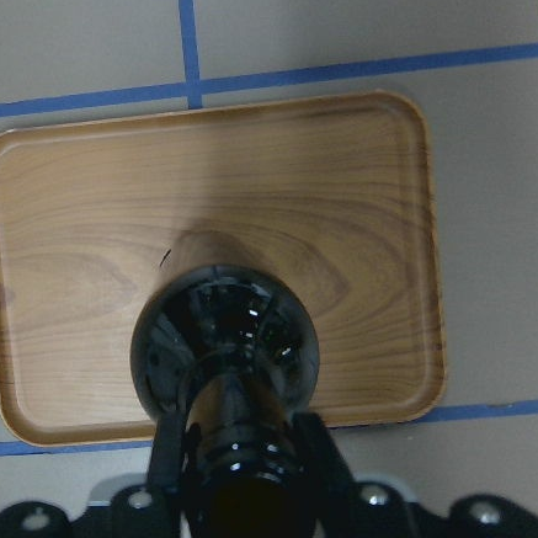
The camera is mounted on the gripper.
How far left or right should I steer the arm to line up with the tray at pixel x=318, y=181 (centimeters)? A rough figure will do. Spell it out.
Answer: right seven centimetres
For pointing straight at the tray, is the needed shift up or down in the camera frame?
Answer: up
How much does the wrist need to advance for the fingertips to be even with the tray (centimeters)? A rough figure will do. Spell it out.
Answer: twenty-four centimetres
